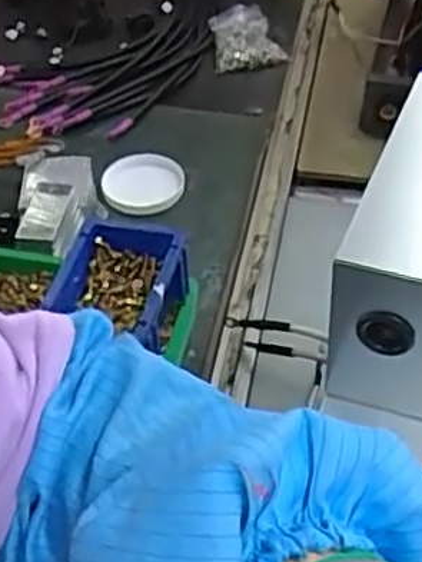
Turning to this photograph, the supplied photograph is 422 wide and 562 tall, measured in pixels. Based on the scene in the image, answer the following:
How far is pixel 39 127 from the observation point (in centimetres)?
108.0

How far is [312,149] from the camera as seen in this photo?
1.177m

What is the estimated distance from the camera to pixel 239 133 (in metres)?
1.101

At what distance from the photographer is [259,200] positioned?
1023 mm

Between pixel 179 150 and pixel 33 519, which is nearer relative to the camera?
pixel 33 519

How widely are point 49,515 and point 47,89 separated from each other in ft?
3.128

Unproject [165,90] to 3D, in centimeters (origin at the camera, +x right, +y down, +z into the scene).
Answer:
(-6.6, -27.6, 117.6)

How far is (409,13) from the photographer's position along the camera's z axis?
124.7cm

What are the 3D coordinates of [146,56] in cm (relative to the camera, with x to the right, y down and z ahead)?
(-9.6, -33.6, 121.5)

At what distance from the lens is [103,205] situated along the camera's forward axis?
980mm

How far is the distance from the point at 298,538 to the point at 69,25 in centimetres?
115.9

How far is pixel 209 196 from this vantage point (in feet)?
3.265

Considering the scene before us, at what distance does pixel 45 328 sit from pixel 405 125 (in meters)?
0.274

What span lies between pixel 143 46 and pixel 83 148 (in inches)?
10.45

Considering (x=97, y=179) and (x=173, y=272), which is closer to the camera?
(x=173, y=272)

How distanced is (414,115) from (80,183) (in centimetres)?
54.6

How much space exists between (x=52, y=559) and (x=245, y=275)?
0.655 metres

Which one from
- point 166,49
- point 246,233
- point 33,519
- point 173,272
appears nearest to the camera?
point 33,519

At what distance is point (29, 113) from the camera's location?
109.8 centimetres

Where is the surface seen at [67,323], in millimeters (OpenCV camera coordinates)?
(-58, 17, 333)

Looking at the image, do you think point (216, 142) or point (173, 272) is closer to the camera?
point (173, 272)

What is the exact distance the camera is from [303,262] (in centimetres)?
108.2

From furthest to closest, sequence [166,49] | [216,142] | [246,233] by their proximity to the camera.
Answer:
[166,49]
[216,142]
[246,233]
